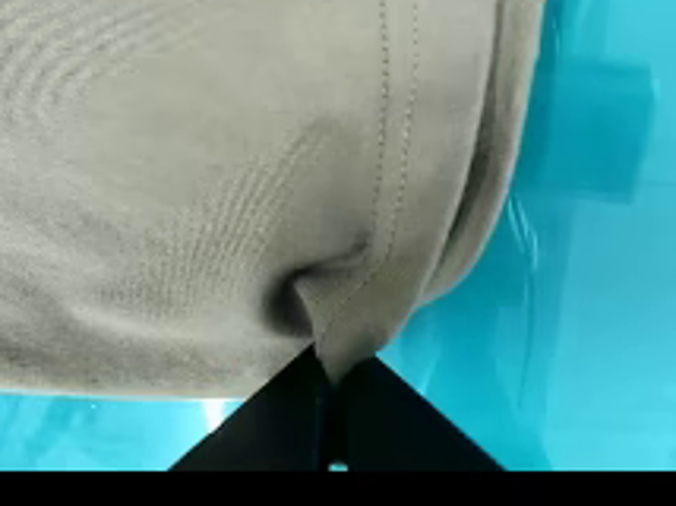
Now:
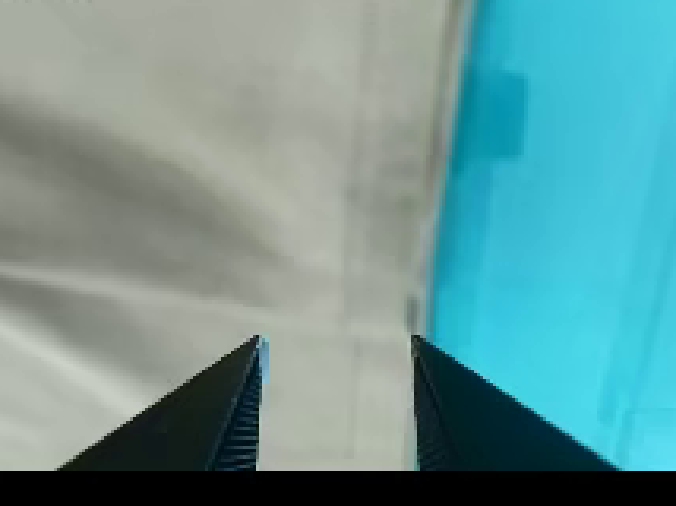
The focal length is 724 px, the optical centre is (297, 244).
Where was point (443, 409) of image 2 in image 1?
on the gripper
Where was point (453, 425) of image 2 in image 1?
on the gripper
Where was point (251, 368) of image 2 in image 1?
on the gripper
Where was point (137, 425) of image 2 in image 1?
on the gripper
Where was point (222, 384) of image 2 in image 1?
on the gripper
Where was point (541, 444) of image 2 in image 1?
on the gripper
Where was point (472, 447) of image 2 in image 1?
on the gripper
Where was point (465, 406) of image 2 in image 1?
on the gripper
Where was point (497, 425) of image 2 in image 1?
on the gripper
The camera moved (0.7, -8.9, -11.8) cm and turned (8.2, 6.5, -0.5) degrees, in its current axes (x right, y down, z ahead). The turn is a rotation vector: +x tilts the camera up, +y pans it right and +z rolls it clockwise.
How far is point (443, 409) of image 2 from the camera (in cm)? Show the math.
Same point in image 1: it moves with the camera, so can't triangulate
Depth by eye ≈ 14.3 cm
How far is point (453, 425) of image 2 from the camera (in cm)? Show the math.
Same point in image 1: it moves with the camera, so can't triangulate
Depth by eye ≈ 13.7 cm
